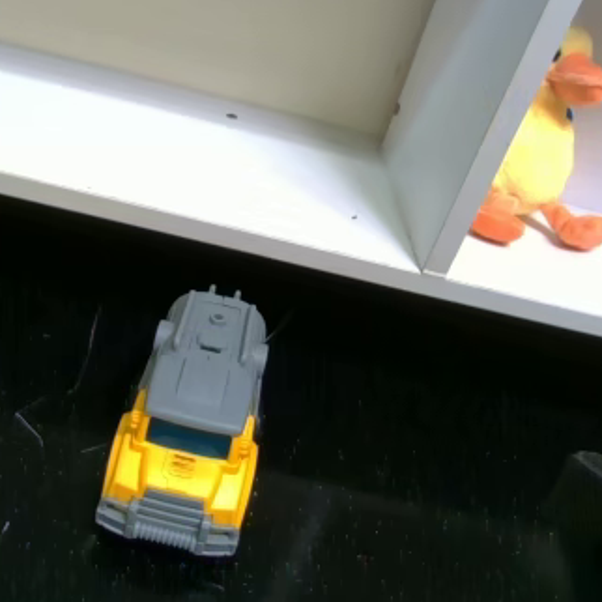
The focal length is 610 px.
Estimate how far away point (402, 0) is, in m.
0.409
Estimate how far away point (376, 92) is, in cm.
44.5
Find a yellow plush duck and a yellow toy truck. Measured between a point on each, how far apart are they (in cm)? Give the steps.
Yellow plush duck: pixel (580, 85), depth ≈ 32.7 cm
Yellow toy truck: pixel (186, 449), depth ≈ 22.6 cm
Offset across the image ≈ 27.1 cm
Depth offset = 32.7 − 22.6 = 10.1 cm
Distance = √(offset across the image² + depth offset²) = √(27.1² + 10.1²) = 28.9 cm
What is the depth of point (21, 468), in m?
0.265
